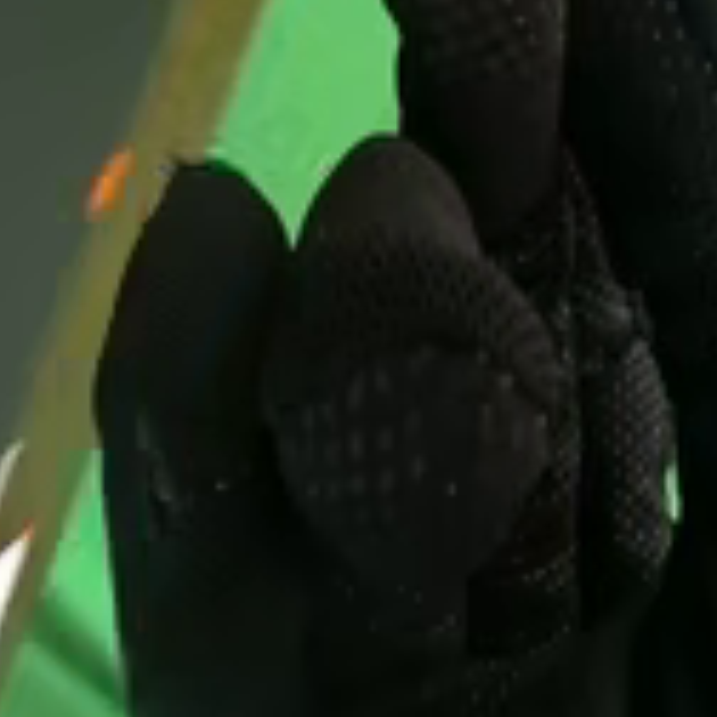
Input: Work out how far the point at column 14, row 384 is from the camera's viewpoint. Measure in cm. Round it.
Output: 32 cm
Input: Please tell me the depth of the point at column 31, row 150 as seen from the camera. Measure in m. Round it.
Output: 0.26 m
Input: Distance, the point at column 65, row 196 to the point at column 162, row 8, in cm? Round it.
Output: 6 cm
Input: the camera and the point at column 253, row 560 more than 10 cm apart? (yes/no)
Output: no
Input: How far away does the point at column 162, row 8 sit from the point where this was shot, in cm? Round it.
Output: 29 cm
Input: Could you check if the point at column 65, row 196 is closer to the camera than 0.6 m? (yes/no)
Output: yes
